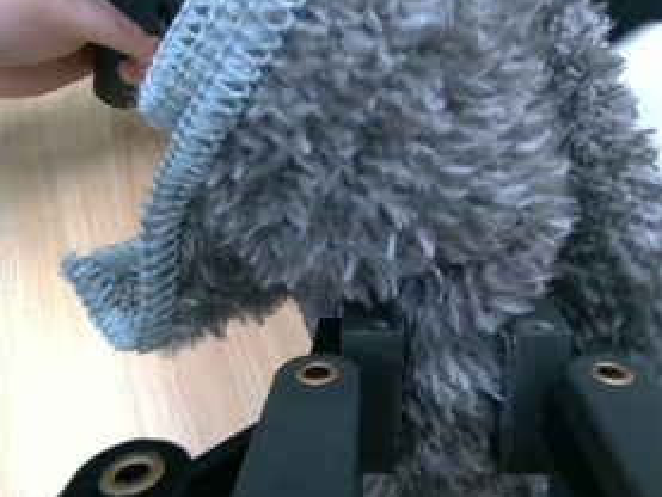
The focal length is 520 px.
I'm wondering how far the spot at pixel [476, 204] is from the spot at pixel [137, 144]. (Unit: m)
Approximately 0.270 meters.

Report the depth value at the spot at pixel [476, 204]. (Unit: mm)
78 millimeters from the camera.

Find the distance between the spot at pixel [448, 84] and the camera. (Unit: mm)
Around 77 millimeters.

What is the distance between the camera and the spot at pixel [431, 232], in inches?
It's about 3.1 inches away.

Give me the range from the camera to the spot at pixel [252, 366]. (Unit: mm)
225 millimeters from the camera.

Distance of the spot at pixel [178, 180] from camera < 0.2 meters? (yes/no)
Yes.

